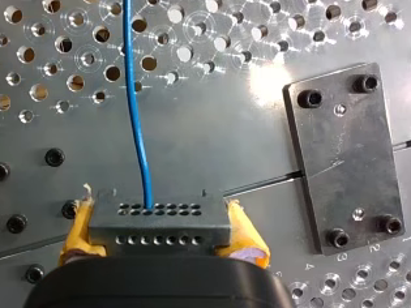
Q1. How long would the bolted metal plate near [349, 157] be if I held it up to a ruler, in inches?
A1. 3.9 inches

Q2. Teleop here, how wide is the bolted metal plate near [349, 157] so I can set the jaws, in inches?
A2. 2.0 inches

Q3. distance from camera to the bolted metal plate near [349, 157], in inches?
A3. 8.5 inches

